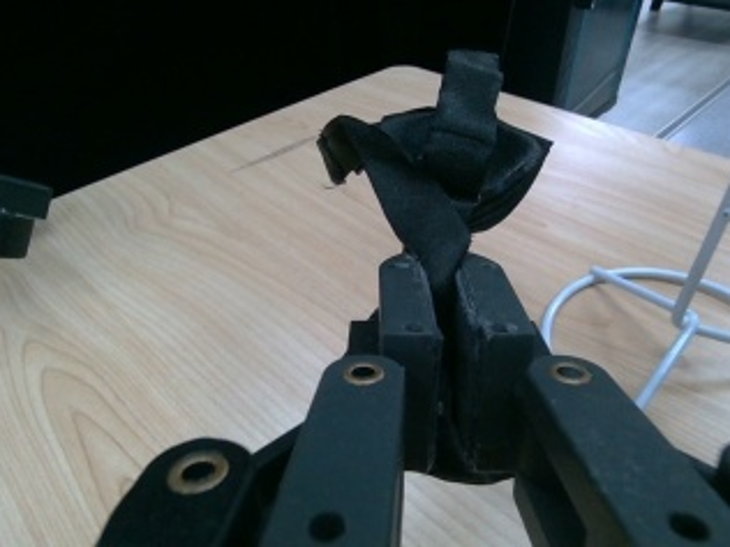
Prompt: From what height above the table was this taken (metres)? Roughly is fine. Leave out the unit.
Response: 0.20

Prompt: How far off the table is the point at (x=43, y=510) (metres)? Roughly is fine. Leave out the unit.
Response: 0.00

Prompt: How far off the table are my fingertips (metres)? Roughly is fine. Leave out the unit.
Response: 0.12

